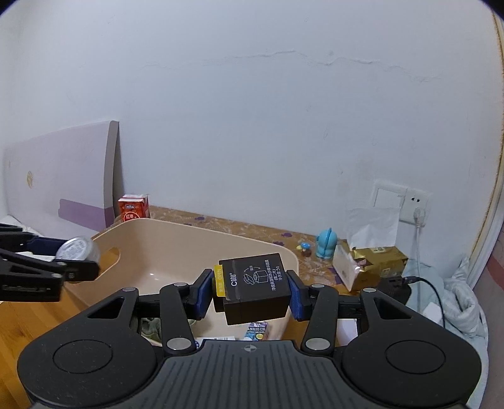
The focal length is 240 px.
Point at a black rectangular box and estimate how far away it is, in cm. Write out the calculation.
Pixel: (257, 287)
Edge pixels: (224, 292), (288, 284)
Apparent size = √((288 − 224)² + (292 − 284)²) = 64 px
Actual size ≈ 3.3 cm
Distance from the camera = focal length × actual size / apparent size = 240 × 3.3 / 64 = 12.4 cm
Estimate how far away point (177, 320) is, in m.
0.069
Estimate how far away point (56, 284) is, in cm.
11.2
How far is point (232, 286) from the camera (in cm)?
11.4
